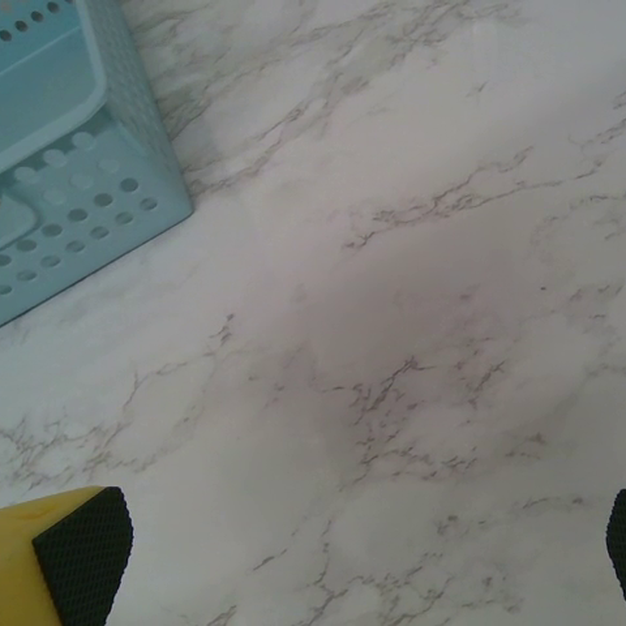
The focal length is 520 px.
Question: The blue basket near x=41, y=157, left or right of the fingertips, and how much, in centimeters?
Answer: left by 13.5 centimeters

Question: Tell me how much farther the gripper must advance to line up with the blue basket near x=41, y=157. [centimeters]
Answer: 14.8 centimeters

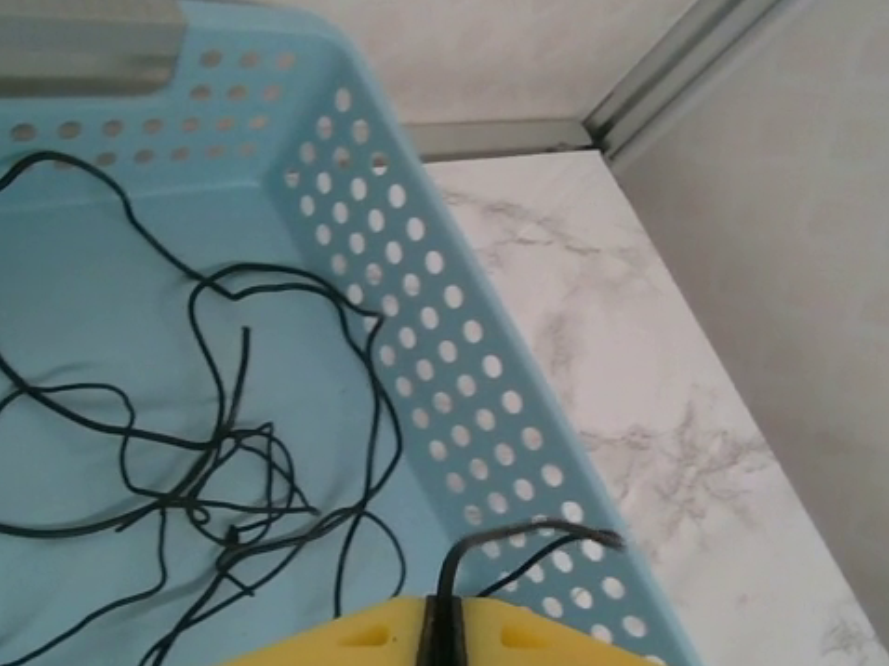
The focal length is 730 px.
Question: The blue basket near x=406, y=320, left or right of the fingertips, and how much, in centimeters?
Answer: left by 1.8 centimeters

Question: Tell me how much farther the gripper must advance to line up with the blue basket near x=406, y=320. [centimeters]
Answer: 19.8 centimeters

